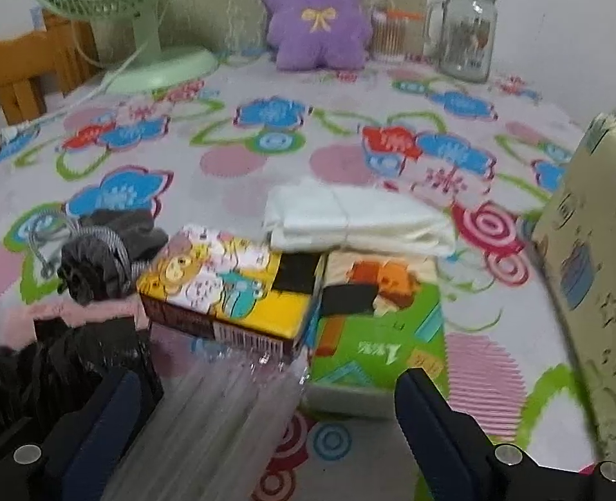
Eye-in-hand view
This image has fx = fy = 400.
Work out which of the surface at x=242, y=151 and the surface at x=17, y=273 is closer to the camera. The surface at x=17, y=273.
How far is the surface at x=341, y=109 located from the surface at x=29, y=295? About 31.7 centimeters.
Which sits in front relative to the camera, the surface at x=252, y=389 or the surface at x=29, y=295? The surface at x=252, y=389.
What's the straight distance from the surface at x=252, y=389 over to the surface at x=327, y=208? About 8.7 centimeters.
Compare the depth of the surface at x=349, y=161 and the surface at x=327, y=208. Which is farther? The surface at x=349, y=161.
Camera-to-surface at x=341, y=109 range? About 37.7 centimeters.
